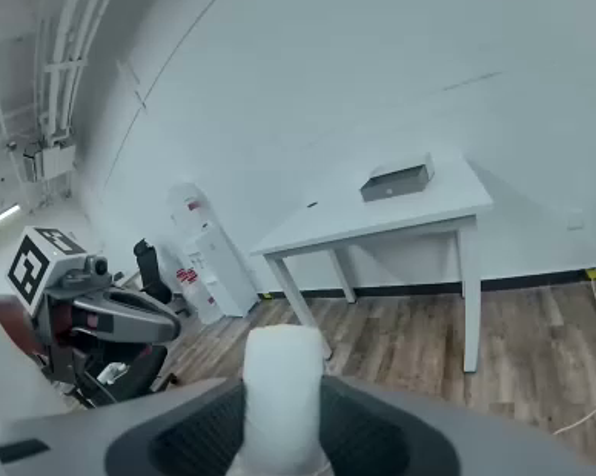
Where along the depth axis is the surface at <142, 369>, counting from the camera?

About 101.5 centimetres.

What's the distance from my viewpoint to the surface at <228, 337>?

About 177.3 centimetres.

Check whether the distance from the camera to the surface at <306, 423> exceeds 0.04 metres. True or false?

True.

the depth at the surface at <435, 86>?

About 84.1 centimetres.

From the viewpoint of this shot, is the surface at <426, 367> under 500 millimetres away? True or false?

False.

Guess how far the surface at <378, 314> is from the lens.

About 134.0 centimetres.

